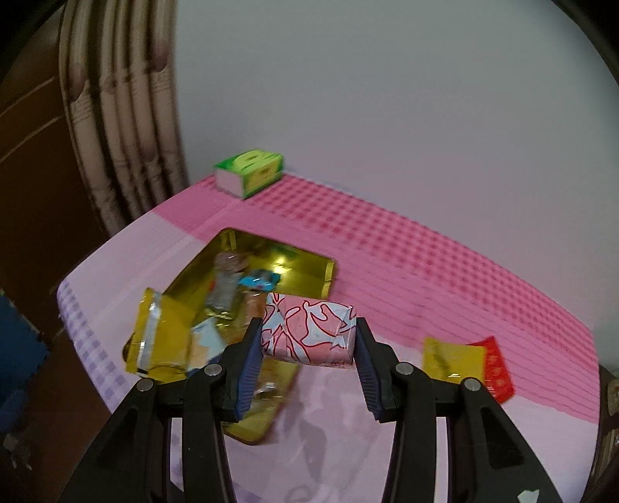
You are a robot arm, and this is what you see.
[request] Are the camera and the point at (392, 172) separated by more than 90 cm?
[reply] No.
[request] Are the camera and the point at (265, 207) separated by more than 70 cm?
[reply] No.
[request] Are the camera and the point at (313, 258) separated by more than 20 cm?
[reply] Yes.
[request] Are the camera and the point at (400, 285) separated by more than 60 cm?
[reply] No.
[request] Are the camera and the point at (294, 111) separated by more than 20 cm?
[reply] Yes.
